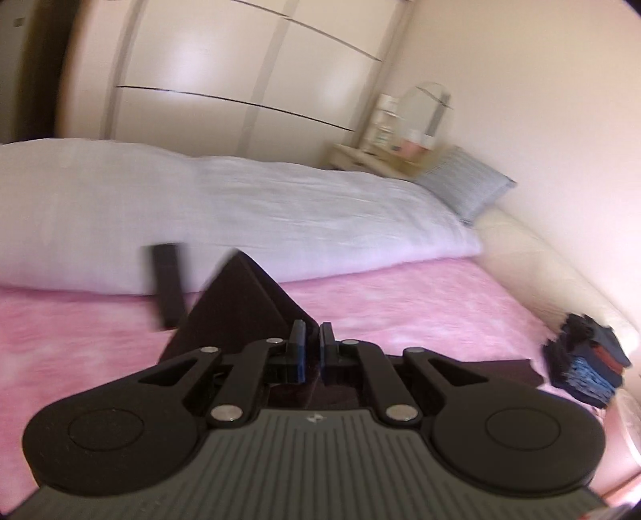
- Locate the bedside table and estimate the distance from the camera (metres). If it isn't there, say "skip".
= column 384, row 156, 1.82 m
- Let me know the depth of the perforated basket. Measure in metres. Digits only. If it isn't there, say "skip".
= skip
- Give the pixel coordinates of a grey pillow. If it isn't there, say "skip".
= column 464, row 184
